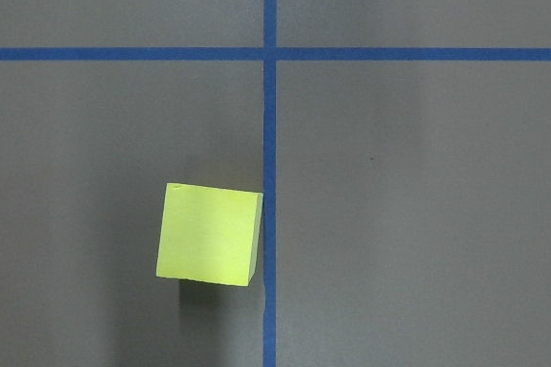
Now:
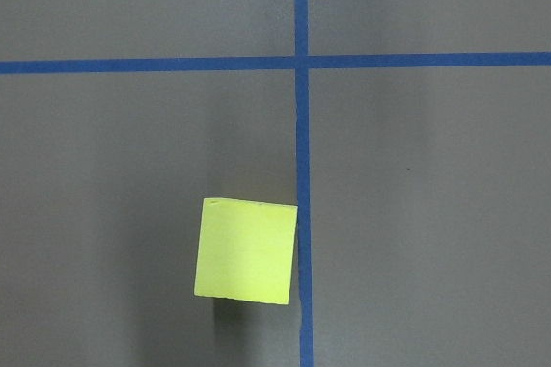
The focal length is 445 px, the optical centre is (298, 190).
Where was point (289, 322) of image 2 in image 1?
[252, 305]
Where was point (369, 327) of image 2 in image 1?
[330, 311]
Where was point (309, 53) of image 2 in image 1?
[277, 45]
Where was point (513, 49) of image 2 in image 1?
[474, 46]
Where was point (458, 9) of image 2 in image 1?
[422, 5]
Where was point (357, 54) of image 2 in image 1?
[323, 47]
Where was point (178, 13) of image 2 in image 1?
[149, 4]
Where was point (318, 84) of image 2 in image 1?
[286, 75]
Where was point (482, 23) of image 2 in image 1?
[444, 20]
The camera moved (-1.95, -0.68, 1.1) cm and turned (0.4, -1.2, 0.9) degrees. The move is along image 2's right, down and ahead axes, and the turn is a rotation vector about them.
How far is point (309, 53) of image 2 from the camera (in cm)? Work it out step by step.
Same point in image 1: (277, 45)
Lens distortion: small
Corrected for the turn = (277, 45) rotated by (-0.4, 1.2, -0.9) degrees = (284, 49)
Shift in x = 284 - 309 = -25 px
Pixels from centre = 284 - 298 = -14 px
Depth = (focal length * move right - pixels from centre * move ahead) / shift = (445 * (-1.95) - (-14) * 1.1) / (-25) = (-867.75 - (-15.4)) / (-25) = -852.35 / (-25) = 34.1 cm
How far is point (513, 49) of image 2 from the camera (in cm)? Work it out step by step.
Same point in image 1: (474, 46)
Lens distortion: small
Corrected for the turn = (474, 46) rotated by (-0.4, 1.2, -0.9) degrees = (482, 45)
Shift in x = 482 - 513 = -31 px
Pixels from centre = 482 - 298 = 184 px
Depth = (focal length * move right - pixels from centre * move ahead) / shift = (445 * (-1.95) - 184 * 1.1) / (-31) = (-867.75 - 202.4) / (-31) = -1070.15 / (-31) = 34.5 cm
